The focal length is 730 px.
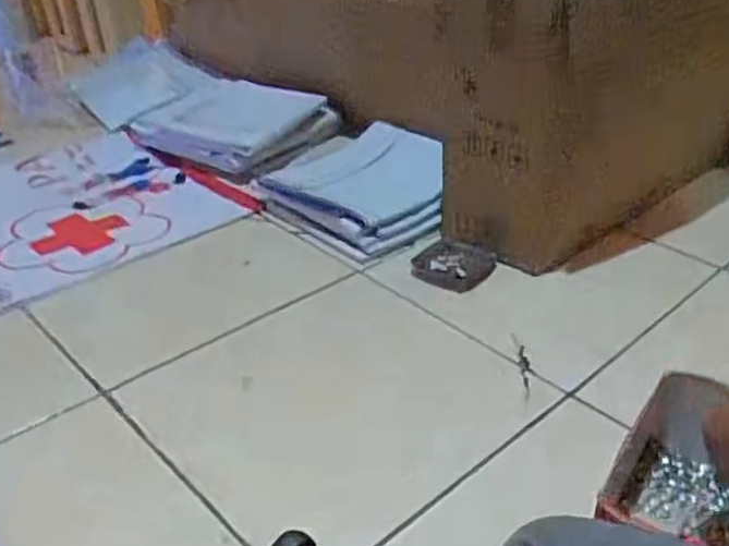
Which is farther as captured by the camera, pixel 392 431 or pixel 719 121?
pixel 719 121

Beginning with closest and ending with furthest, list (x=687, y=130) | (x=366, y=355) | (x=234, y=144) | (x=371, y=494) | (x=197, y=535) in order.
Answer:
(x=197, y=535) → (x=371, y=494) → (x=366, y=355) → (x=687, y=130) → (x=234, y=144)

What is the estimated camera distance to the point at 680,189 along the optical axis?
1.386 meters

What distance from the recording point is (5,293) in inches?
46.42

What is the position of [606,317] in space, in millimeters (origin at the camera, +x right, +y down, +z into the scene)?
(349, 65, 1016)

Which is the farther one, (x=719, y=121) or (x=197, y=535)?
(x=719, y=121)

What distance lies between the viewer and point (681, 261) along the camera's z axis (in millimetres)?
1123

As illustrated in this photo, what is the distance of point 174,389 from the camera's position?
3.027 ft

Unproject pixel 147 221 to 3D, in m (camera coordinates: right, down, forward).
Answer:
(-0.384, -0.092, 1.357)

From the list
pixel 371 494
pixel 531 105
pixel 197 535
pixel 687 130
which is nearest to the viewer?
pixel 197 535

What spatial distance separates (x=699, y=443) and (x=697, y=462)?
24 millimetres

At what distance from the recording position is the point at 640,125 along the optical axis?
1224mm

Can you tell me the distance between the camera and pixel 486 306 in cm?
106.4

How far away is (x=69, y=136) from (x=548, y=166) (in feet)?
3.798

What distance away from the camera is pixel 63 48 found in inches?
104.11

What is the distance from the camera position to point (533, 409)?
0.895 m

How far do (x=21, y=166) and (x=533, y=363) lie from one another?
117.0 centimetres

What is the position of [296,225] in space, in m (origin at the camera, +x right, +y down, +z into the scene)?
(-0.115, -0.084, 1.289)

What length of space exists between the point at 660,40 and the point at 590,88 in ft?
0.433

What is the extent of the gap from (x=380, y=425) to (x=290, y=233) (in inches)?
19.72

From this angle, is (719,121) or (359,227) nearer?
(359,227)

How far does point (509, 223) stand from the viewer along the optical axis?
1252 millimetres

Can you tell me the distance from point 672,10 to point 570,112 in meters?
0.216
